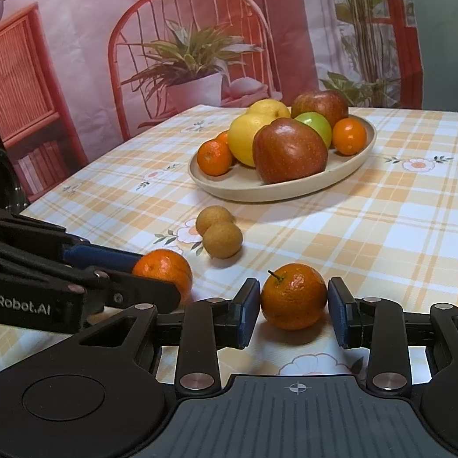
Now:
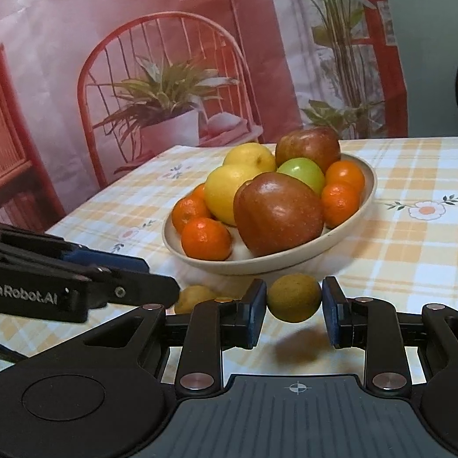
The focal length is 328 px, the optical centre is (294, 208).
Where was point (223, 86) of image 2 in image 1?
[247, 53]
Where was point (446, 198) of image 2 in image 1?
[437, 158]
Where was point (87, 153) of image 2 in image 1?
[113, 108]
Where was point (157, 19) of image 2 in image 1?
out of view
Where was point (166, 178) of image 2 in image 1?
[189, 131]
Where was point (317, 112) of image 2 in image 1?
[335, 84]
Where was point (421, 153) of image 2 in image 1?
[423, 121]
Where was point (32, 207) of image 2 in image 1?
[56, 156]
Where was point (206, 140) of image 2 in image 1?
[227, 101]
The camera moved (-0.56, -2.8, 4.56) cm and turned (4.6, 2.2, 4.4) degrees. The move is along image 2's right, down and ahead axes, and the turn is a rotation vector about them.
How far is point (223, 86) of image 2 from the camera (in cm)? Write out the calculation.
Same point in image 1: (247, 53)
Lens distortion: too large to triangulate
Depth by eye ≈ 73.5 cm
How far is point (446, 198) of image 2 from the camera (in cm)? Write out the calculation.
Same point in image 1: (437, 158)
Lens distortion: too large to triangulate
Depth by eye ≈ 26.5 cm
